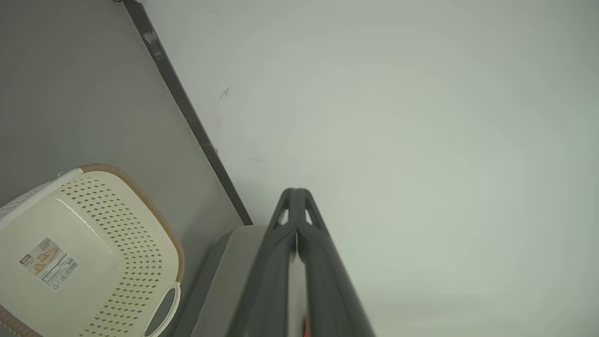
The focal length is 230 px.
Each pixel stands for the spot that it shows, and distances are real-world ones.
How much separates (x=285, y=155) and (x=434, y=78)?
1.128 ft

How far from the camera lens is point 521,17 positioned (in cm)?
35.1

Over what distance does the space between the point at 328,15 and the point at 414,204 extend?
44.7cm

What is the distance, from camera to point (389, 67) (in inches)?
16.54

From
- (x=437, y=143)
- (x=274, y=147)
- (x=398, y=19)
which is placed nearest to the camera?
(x=398, y=19)

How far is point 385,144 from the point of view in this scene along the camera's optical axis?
0.49 m

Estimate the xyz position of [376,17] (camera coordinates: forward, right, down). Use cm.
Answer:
(38.7, 13.3, -28.1)

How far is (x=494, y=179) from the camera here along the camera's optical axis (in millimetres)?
484

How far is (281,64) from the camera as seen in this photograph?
1.496 feet

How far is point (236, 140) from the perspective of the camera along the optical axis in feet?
1.90

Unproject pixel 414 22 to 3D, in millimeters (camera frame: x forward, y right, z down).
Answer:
(380, 196, -269)

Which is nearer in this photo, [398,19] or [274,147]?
[398,19]

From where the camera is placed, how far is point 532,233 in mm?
549

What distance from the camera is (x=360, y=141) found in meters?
0.50

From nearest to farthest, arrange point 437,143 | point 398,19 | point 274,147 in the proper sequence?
point 398,19 < point 437,143 < point 274,147

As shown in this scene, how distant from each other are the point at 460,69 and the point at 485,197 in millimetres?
296

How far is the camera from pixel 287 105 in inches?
19.42

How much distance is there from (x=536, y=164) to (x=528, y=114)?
122 millimetres

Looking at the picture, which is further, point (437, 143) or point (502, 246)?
point (502, 246)

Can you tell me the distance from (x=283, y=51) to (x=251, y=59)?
0.07 m

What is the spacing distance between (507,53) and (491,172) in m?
0.23

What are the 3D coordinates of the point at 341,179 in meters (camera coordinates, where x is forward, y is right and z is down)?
(0.563, 0.102, 0.001)

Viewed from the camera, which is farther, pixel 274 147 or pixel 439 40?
pixel 274 147
